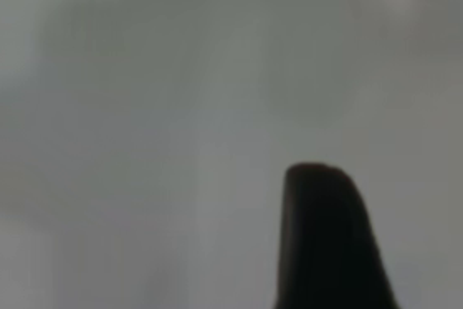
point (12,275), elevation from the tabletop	0.0 cm.
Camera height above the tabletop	20.3 cm.
